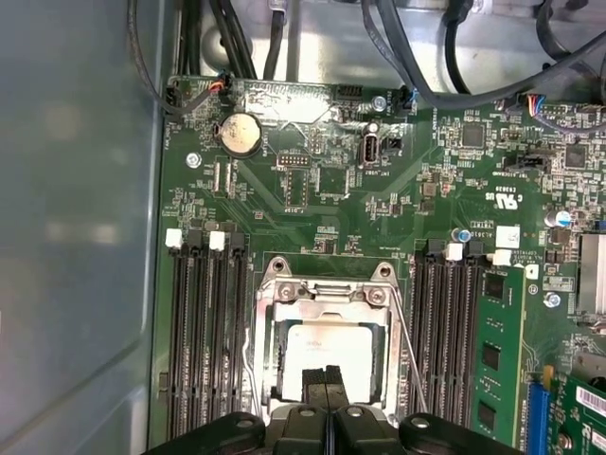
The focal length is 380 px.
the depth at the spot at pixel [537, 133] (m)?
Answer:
It's roughly 0.201 metres from the lens.
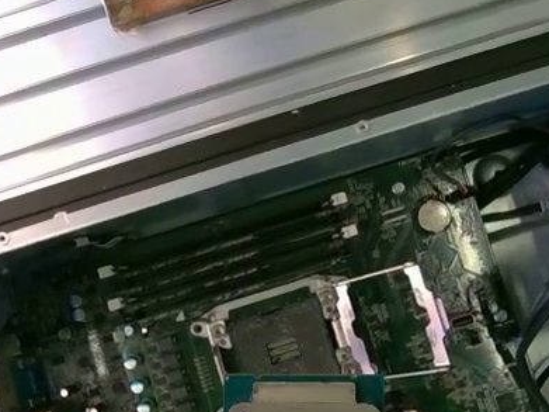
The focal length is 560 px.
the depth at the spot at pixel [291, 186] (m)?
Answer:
It's roughly 0.338 metres from the lens.
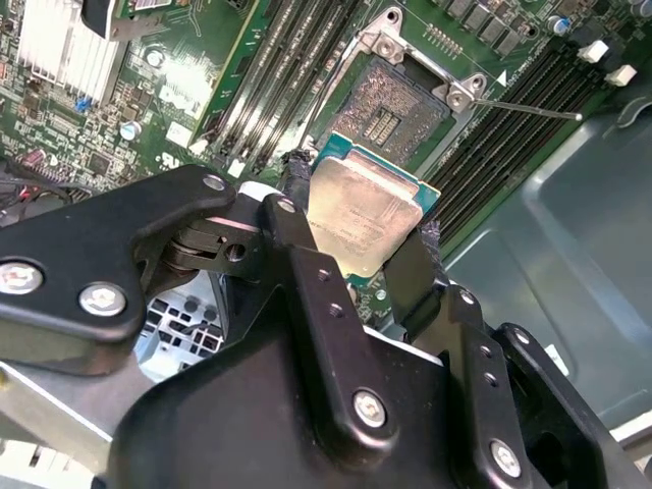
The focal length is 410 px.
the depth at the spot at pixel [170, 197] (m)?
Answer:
It's roughly 0.090 metres from the lens.
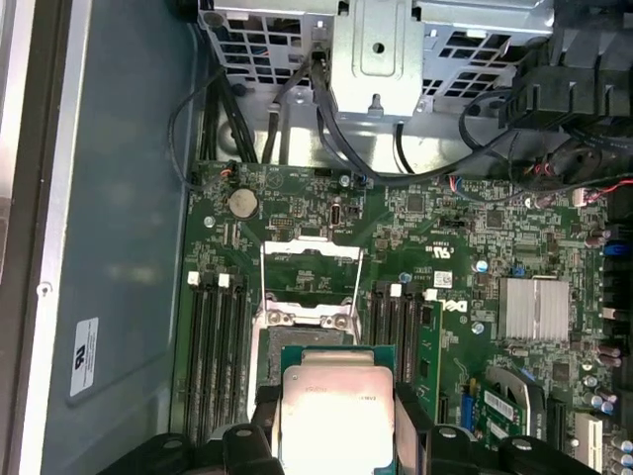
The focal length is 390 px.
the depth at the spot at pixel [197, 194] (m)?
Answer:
It's roughly 0.281 metres from the lens.
